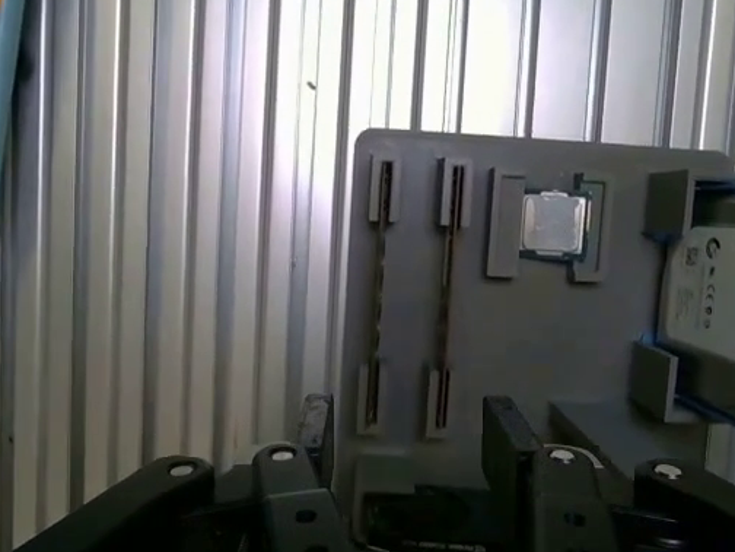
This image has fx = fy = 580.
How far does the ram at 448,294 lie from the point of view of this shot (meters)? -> 0.310 m
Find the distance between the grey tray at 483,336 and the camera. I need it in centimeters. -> 31.7 cm
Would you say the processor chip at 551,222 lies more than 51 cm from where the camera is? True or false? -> False
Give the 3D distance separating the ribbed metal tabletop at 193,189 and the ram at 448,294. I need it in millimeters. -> 150 mm
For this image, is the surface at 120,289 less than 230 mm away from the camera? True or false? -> False
